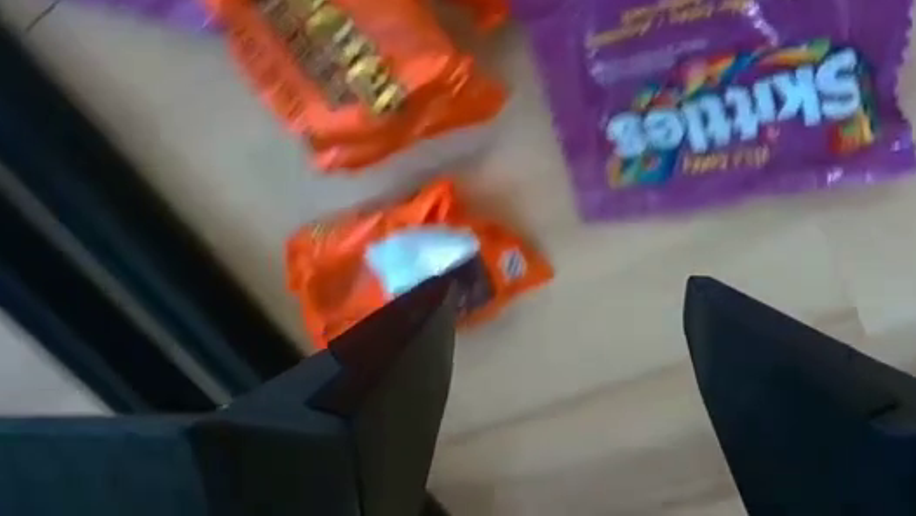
Question: Which way would a fan aimed from the purple packet near x=714, y=11 at the orange-red candy packet near x=361, y=255 push the air, right or left as seen by the camera?
Answer: left

Question: From the camera's view, a person staring at the purple packet near x=714, y=11 hears 'look at the orange-red candy packet near x=361, y=255'. Which way do they turn, left or right?
Answer: left

